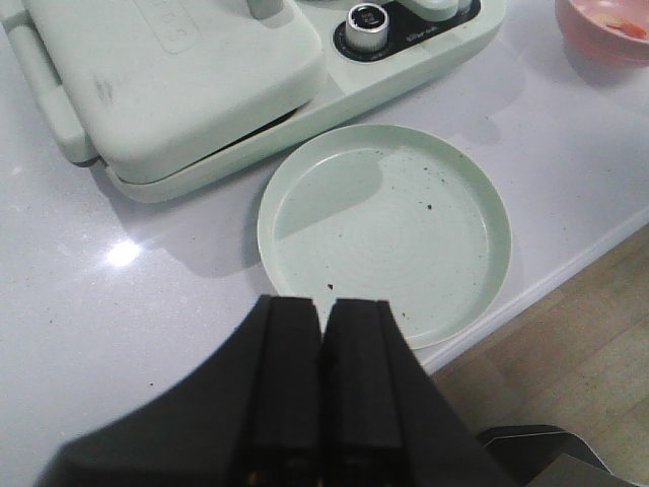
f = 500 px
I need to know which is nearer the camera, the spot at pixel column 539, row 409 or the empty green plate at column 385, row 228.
the empty green plate at column 385, row 228
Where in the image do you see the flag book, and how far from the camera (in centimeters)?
no flag book in this image
